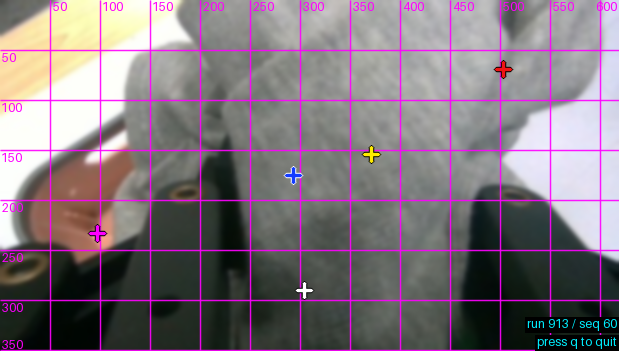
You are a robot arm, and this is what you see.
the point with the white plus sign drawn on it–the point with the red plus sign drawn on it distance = 6.0 cm.
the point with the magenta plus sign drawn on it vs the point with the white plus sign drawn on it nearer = The point with the white plus sign drawn on it.
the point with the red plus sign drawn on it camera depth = 7.8 cm.
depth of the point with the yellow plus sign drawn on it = 7.0 cm.
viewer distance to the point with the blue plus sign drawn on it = 7.5 cm.
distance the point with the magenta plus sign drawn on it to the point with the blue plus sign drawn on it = 32.8 cm.
